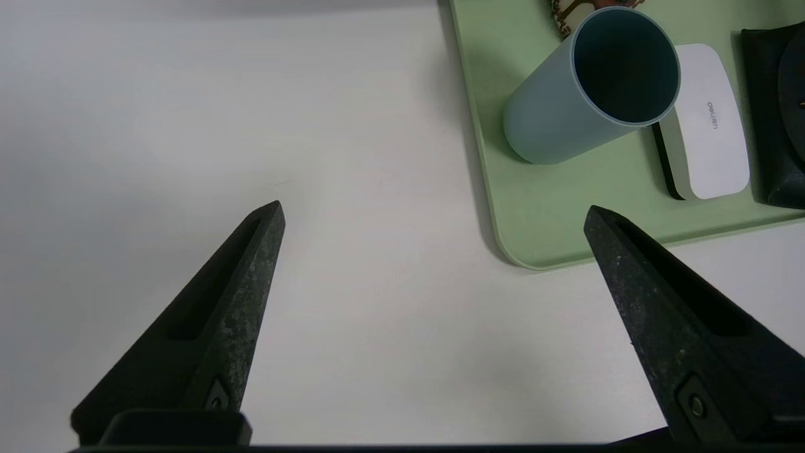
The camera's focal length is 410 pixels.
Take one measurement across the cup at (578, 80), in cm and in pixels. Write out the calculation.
Physical size ≈ 6.5 cm
Edges: (551, 53), (630, 131)
Size in pixels = √((630 - 551)² + (131 - 53)²) = 111 px
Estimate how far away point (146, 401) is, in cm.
6.3
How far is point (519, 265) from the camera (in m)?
0.303
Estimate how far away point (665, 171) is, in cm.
34.4
